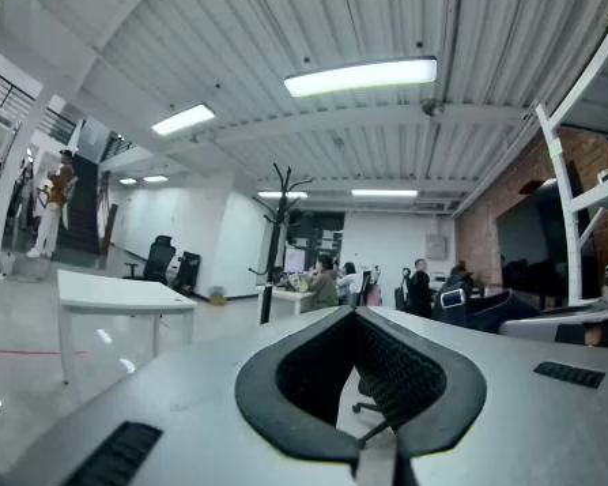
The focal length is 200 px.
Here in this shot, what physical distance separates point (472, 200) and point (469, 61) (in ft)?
9.504

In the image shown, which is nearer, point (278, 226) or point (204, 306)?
point (278, 226)

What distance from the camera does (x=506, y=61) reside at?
0.770 metres

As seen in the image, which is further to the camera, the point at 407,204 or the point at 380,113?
the point at 407,204

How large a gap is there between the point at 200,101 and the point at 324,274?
2.810 metres

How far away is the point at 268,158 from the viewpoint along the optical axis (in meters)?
3.745

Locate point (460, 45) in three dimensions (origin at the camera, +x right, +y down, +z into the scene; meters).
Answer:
(1.183, -1.561, 0.861)

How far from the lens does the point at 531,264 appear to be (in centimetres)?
95.1

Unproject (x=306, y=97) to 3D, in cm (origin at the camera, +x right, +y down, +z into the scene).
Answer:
(-3.2, -162.6, 197.9)

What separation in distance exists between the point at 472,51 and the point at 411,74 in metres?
0.707

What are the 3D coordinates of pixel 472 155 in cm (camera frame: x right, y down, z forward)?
(252.5, -126.6, 225.8)

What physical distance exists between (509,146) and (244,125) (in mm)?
3529

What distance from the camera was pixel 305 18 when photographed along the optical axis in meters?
1.048

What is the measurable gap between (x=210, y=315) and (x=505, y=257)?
4123 millimetres

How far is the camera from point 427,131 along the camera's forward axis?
5.829 ft

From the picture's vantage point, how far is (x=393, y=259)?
477.1cm

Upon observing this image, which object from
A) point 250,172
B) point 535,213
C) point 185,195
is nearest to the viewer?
point 535,213

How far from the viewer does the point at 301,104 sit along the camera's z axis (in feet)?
6.917

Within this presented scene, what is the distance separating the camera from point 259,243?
5320 millimetres

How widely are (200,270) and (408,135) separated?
463.7 cm

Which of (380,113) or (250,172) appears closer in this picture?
(380,113)

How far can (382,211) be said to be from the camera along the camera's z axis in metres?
4.845

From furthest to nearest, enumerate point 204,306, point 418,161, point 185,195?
1. point 185,195
2. point 204,306
3. point 418,161
